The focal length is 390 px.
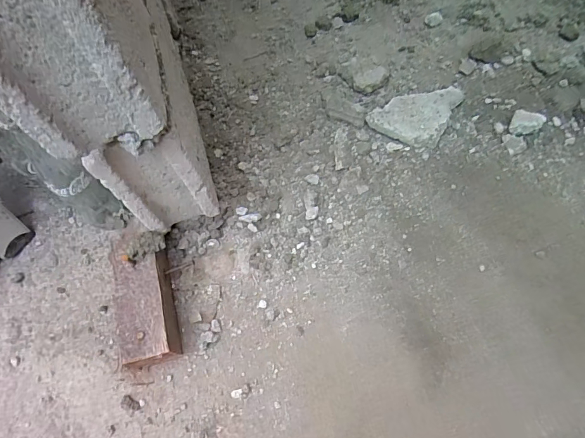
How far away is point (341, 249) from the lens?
0.56m

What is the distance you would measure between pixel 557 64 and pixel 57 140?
0.79 meters

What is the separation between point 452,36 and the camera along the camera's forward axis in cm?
75.3

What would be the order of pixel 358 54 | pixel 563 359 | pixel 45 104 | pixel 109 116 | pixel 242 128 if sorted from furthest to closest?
pixel 358 54 > pixel 242 128 > pixel 563 359 > pixel 109 116 > pixel 45 104

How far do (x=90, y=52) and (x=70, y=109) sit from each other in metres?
0.07

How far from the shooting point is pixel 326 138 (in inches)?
25.15

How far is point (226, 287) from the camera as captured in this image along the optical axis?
54.4 centimetres

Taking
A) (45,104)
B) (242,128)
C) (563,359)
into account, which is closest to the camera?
(45,104)

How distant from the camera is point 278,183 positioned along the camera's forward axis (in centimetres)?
61.4

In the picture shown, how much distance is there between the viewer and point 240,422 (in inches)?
18.43

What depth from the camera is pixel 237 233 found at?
1.905ft

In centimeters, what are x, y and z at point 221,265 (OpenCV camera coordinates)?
(-10.2, 6.7, 56.3)

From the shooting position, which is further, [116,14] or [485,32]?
[485,32]

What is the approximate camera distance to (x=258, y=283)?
0.55 metres

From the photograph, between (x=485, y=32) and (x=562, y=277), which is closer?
(x=562, y=277)

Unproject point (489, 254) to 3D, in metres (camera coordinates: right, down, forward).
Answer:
(0.269, 0.048, 0.538)

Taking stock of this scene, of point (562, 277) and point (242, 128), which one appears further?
point (242, 128)

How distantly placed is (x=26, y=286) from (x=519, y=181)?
74.3 centimetres

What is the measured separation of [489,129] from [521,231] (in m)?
0.18

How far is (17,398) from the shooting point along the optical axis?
500 mm

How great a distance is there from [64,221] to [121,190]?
0.829 feet

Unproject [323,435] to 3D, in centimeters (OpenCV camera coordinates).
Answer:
(3.6, 25.1, 45.6)

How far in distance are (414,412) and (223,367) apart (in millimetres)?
236
